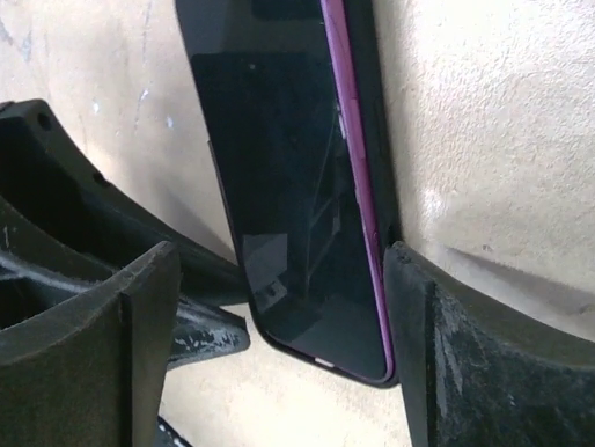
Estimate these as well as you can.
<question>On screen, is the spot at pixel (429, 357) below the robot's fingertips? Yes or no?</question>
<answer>Yes.</answer>
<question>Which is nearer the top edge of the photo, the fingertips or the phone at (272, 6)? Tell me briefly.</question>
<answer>The phone at (272, 6) is nearer the top of the photo than the fingertips.</answer>
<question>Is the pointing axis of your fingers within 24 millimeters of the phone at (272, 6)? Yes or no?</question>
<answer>No</answer>
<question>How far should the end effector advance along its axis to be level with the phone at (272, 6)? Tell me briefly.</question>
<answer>Roughly 56 millimeters ahead of the tips.</answer>
